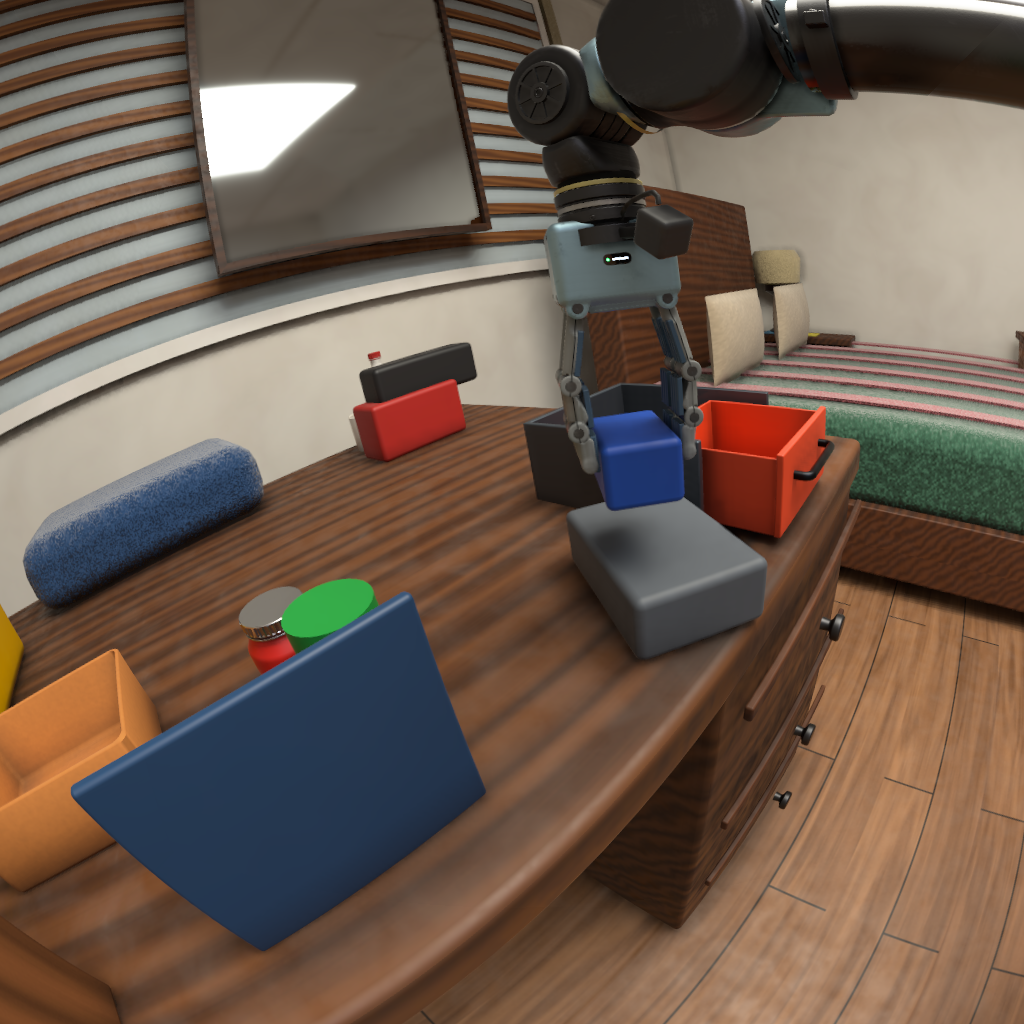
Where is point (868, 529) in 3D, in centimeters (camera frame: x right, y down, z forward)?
(114.8, 5.6, 134.1)

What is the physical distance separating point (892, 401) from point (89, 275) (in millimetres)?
2475

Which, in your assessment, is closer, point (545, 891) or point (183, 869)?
point (183, 869)

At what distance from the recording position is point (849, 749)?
0.941 metres

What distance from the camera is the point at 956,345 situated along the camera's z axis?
1935 millimetres

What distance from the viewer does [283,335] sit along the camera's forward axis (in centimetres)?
142.9

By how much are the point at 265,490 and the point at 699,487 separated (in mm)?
903

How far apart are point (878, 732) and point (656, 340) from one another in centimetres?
161.8

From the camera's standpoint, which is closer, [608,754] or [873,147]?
[608,754]

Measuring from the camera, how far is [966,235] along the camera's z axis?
161.3cm

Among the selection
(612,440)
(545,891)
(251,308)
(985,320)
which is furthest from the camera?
(985,320)

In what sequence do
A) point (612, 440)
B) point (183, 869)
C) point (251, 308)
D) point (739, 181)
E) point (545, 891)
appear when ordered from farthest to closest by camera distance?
1. point (739, 181)
2. point (251, 308)
3. point (612, 440)
4. point (545, 891)
5. point (183, 869)

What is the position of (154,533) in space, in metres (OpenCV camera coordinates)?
(-0.632, 0.038, 0.735)

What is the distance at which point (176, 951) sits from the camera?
0.571 feet

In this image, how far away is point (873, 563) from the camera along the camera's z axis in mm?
1363

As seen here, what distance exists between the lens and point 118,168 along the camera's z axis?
0.890 m

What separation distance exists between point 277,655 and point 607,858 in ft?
2.398

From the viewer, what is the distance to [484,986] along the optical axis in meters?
0.649

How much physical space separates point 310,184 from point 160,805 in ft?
5.245

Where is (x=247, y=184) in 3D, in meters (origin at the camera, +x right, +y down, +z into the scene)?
(-0.751, -0.930, 1.081)

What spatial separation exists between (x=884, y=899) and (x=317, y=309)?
7.042 ft

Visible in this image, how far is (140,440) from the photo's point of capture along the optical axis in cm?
118.2
